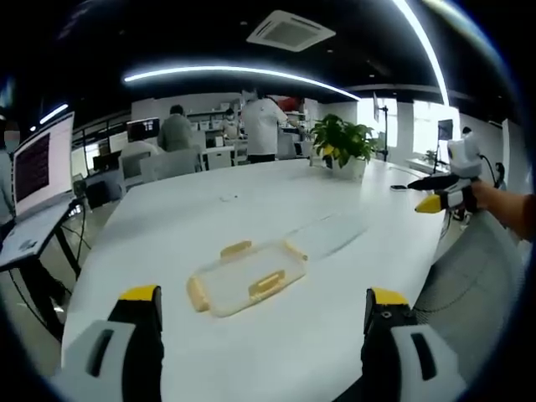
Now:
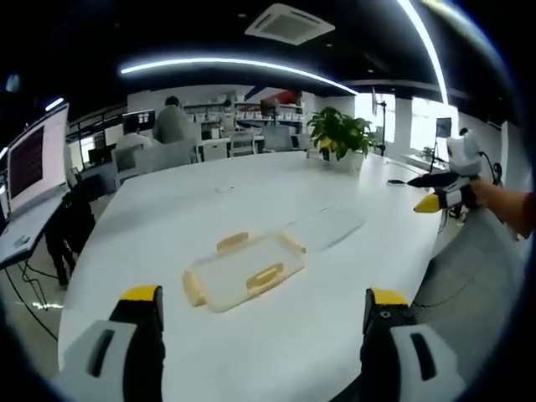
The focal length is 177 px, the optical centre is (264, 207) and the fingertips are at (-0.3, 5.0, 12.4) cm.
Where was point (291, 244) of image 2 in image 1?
[293, 251]
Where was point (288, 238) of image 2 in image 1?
[290, 246]
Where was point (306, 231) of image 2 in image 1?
[309, 239]
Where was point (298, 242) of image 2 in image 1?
[300, 250]
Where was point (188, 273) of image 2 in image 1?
[192, 279]
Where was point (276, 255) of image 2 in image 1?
[278, 263]
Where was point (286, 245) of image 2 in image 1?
[288, 253]
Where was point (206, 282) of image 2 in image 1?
[209, 288]
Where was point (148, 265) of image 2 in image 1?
[153, 270]
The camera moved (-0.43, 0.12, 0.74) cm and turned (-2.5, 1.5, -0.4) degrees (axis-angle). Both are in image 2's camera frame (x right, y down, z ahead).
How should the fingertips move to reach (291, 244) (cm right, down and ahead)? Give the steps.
In image 1: (293, 251)
Lens distortion: small
Without the rotation = (293, 251) rotated by (2.5, -1.5, 0.4) degrees = (288, 243)
Parallax in x = 288 - 291 = -3 px, too small to triangulate
Depth ~ 32.0 cm
Right of the camera ~ 5.1 cm
Down from the camera ~ 6.7 cm
Offset = (right, down, depth) - fingertips = (5.1, 6.7, 32.0) - (-0.3, 5.0, 12.4) = (5.4, 1.7, 19.6) cm
Between the fingers? no
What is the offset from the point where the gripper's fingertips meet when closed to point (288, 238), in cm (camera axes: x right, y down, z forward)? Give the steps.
In image 1: (290, 246)
Lens distortion: small
Without the rotation = (290, 246) rotated by (2.5, -1.5, 0.4) degrees = (285, 238)
Parallax in x = 285 - 288 = -3 px, too small to triangulate
Depth ~ 33.1 cm
Right of the camera = (x - centre x) * depth / focal length = (288 - 264) * 33.1 / 177 = 4.5 cm
Down from the camera = (y - centre y) * depth / focal length = (238 - 207) * 33.1 / 177 = 5.8 cm
Offset = (right, down, depth) - fingertips = (4.5, 5.8, 33.1) - (-0.3, 5.0, 12.4) = (4.8, 0.8, 20.7) cm
Between the fingers? no
